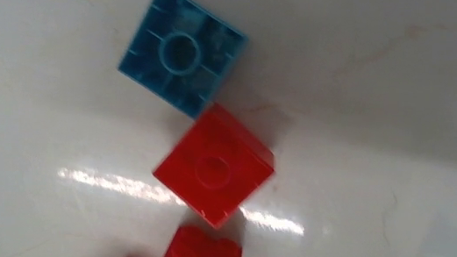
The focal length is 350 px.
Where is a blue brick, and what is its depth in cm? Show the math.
Pixel: (181, 55)
Opposite edges: (140, 25), (222, 78)
Span in pixels = √((222 − 140)² + (78 − 25)²) = 98 px
Actual span ≈ 3.2 cm
Distance from the camera = focal length × actual span ÷ span in pixels = 350 × 3.2 ÷ 98 = 11.4 cm
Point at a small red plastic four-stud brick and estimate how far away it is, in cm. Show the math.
Pixel: (217, 165)
Opposite edges: (183, 136), (248, 195)
Span in pixels = √((248 − 183)² + (195 − 136)²) = 88 px
Actual span ≈ 3.1 cm
Distance from the camera = focal length × actual span ÷ span in pixels = 350 × 3.1 ÷ 88 = 12.3 cm
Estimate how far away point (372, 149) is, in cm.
13.3
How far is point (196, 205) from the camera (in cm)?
12.7
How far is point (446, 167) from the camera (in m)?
0.13
